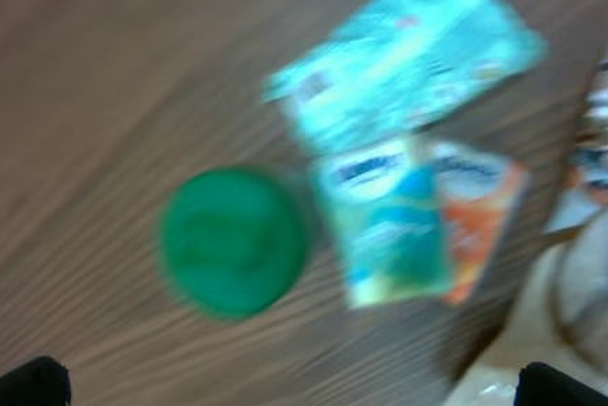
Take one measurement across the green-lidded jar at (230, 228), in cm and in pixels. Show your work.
Actual size ≈ 6.4 cm
Opposite edges: (183, 184), (292, 286)
Size in the image = √((292 - 183)² + (286 - 184)²) = 149 px
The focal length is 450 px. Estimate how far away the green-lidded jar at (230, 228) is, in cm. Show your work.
Distance from the camera = focal length × actual size / size in the image = 450 × 6.4 / 149 = 19.3 cm
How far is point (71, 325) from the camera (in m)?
0.329
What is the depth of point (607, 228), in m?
0.212
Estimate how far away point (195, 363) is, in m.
0.307
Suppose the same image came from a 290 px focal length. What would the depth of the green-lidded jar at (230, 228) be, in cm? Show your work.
Distance from the camera = focal length × actual size / size in the image = 290 × 6.4 / 149 = 12.5 cm
